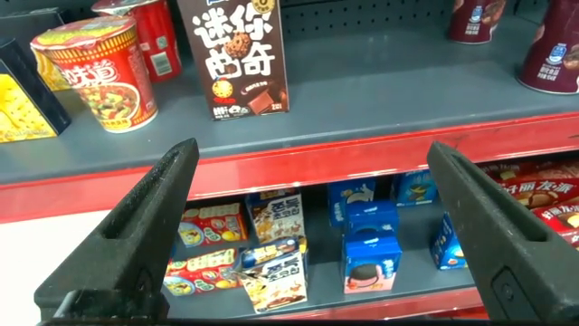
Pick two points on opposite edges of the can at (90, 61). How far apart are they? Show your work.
True span ≈ 11.6 cm
Edge pixels: (80, 21), (108, 130)
Apparent span = √((108 − 80)² + (130 − 21)²) = 113 px
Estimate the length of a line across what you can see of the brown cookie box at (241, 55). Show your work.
True span ≈ 8.7 cm
Edge pixels: (195, 60), (282, 52)
Apparent span = √((282 − 195)² + (60 − 52)²) = 87 px
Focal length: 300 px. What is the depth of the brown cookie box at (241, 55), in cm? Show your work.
Distance from the camera = focal length × true span / apparent span = 300 × 8.7 / 87 = 30.0 cm
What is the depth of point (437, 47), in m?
0.46
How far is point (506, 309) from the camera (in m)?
0.08
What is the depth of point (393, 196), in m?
0.74
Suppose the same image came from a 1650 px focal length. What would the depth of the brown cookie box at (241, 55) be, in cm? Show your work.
Distance from the camera = focal length × true span / apparent span = 1650 × 8.7 / 87 = 165.0 cm
